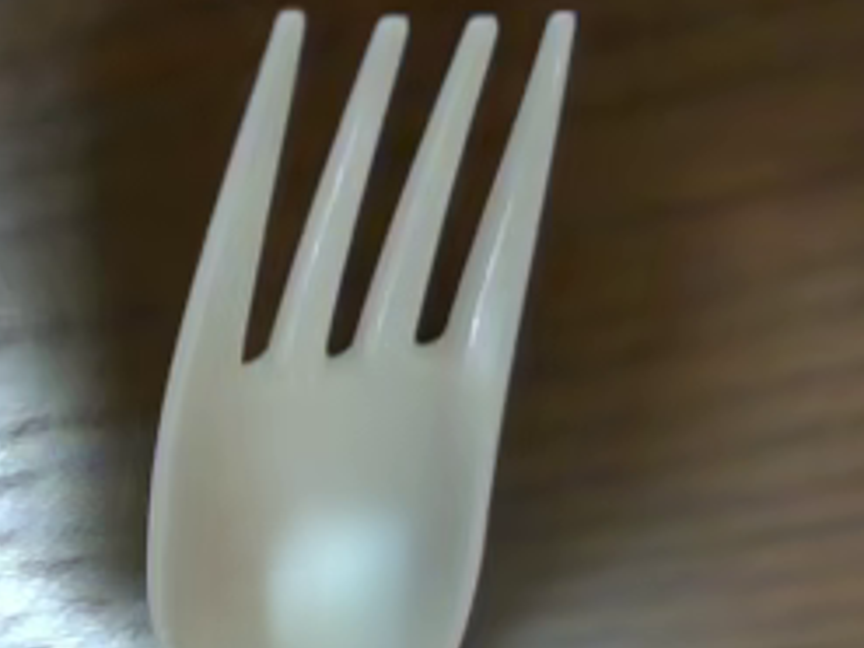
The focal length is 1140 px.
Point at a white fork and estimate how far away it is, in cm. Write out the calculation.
Pixel: (323, 450)
Endpoints: (154, 483), (481, 541)
Size in pixels = sqrt((481 - 154)^2 + (541 - 483)^2) = 332 px
True size ≈ 2.5 cm
Distance = focal length * true size / size in pixels = 1140 * 2.5 / 332 = 8.6 cm
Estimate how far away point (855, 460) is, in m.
0.085
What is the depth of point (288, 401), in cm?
8.3
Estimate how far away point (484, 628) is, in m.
0.093
